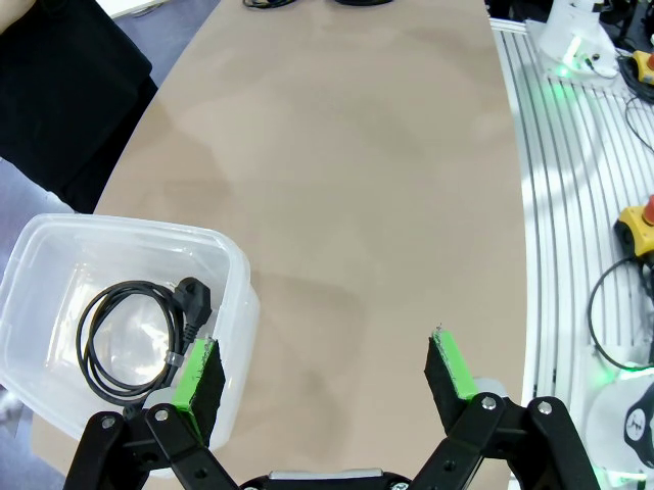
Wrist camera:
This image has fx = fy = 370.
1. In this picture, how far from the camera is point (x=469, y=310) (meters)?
0.356
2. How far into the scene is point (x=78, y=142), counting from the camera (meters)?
0.584
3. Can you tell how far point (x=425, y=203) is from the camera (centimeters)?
41.3
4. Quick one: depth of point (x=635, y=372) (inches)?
14.6
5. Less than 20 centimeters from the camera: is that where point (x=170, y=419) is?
yes
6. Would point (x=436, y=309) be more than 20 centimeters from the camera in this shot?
yes
